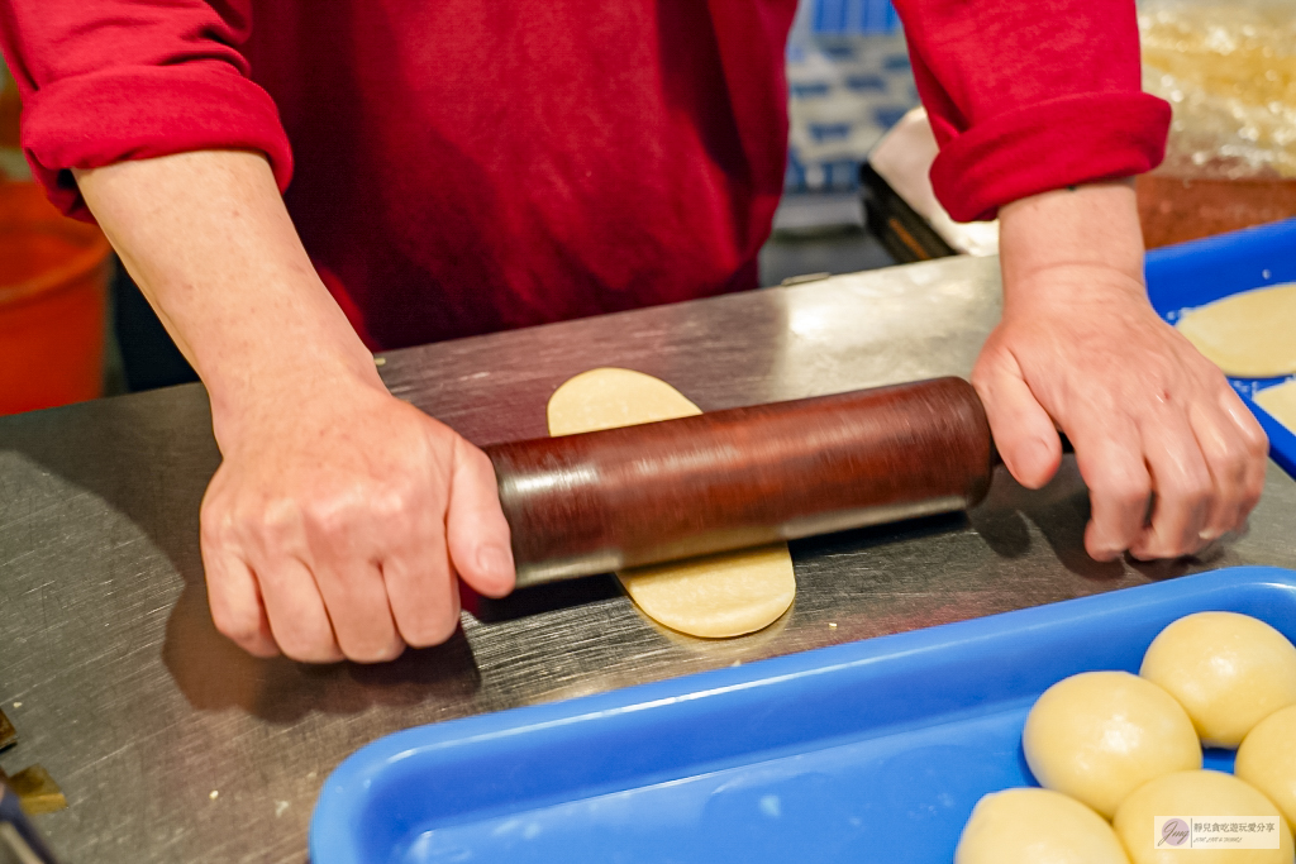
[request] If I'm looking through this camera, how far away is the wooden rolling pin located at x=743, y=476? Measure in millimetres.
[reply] Approx. 480 mm
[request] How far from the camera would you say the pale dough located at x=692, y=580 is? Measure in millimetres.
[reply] Approx. 504 mm
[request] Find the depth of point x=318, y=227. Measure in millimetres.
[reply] Approx. 642 mm
